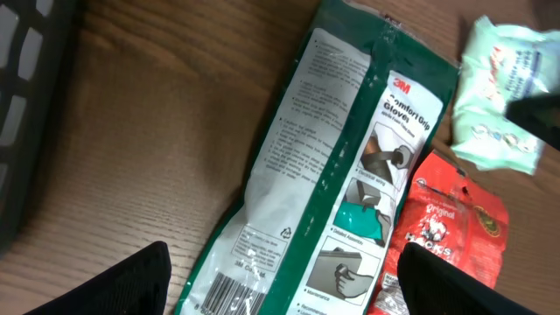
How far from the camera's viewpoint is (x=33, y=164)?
0.191 m

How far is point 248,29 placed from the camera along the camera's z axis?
0.225 m

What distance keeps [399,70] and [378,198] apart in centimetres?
10.2

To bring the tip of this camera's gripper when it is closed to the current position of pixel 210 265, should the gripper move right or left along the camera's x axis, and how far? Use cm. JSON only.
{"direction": "left", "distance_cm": 4.6}

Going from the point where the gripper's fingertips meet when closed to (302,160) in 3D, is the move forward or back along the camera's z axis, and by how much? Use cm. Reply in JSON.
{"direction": "forward", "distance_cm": 10.1}

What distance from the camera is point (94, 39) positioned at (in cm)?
20.3

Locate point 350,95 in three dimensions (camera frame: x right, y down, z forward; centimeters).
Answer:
(5.1, -4.6, 20.8)

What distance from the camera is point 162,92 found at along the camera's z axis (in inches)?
8.31

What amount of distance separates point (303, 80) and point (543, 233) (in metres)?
0.289

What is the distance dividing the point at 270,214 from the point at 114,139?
125 mm

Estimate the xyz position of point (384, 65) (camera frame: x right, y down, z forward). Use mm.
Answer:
(80, -72, 219)

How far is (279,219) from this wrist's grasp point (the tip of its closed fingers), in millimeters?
96

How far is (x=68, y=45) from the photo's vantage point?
19.9 cm

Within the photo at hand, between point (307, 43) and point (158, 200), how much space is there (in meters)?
0.161

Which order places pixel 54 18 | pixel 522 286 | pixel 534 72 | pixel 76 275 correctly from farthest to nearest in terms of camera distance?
pixel 522 286
pixel 534 72
pixel 76 275
pixel 54 18

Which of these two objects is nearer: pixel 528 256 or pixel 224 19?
pixel 224 19

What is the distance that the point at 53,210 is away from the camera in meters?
0.195

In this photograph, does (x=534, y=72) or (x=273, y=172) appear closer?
(x=273, y=172)

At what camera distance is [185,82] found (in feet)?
0.704

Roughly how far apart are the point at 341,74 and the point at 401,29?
80mm

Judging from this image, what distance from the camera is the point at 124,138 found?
0.205 meters

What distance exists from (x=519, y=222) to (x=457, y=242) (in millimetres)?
115

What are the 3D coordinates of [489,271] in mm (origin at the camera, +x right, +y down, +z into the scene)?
(164, 90, 222)

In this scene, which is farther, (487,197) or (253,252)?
(487,197)

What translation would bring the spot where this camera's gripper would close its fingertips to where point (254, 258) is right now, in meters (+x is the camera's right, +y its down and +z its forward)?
(-0.017, 0.033, 0.094)

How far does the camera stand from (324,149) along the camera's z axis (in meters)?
0.200

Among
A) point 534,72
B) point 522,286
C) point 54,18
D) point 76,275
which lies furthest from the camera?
point 522,286
